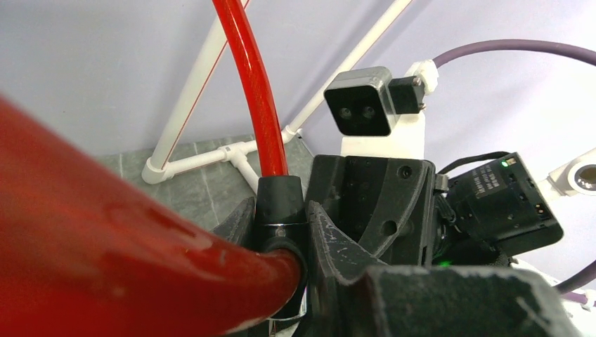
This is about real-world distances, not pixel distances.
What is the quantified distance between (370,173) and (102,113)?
0.432 metres

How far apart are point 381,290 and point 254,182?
625mm

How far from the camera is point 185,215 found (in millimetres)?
535

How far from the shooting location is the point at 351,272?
6.8cm

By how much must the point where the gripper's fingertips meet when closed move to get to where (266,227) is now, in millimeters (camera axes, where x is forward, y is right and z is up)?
(-28, -6, -6)

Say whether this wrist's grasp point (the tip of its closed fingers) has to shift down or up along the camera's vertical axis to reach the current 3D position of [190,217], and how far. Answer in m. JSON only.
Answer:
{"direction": "down", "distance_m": 0.066}

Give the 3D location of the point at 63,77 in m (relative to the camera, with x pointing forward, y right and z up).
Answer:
(0.370, -0.288, 0.115)

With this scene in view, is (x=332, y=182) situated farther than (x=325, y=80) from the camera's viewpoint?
No

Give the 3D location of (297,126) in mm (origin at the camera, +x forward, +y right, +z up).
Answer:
(784, 1, 114)

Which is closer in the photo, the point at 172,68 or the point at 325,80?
the point at 172,68

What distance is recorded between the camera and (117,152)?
53.1cm

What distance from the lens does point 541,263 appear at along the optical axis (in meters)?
0.622

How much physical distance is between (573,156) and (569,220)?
4.93 inches

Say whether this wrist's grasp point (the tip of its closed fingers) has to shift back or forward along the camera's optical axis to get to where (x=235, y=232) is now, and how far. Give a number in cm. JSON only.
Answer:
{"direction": "back", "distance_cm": 5.0}

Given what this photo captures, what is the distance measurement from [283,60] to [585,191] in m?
0.511

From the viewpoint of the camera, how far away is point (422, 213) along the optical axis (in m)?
0.168

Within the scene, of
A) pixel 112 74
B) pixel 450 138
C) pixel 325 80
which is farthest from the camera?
pixel 325 80

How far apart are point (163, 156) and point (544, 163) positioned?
0.708 meters

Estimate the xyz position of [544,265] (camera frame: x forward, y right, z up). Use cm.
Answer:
(62.0, 51.1, -19.7)

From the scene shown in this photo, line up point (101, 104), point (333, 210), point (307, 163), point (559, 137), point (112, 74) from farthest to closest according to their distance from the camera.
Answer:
point (307, 163)
point (559, 137)
point (101, 104)
point (112, 74)
point (333, 210)

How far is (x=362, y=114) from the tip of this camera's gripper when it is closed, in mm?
88

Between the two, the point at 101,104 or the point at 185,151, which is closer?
the point at 101,104

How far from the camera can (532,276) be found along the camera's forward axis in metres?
0.034

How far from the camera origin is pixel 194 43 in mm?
445

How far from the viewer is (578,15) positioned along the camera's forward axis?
52.4cm

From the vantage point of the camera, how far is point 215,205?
0.583 m
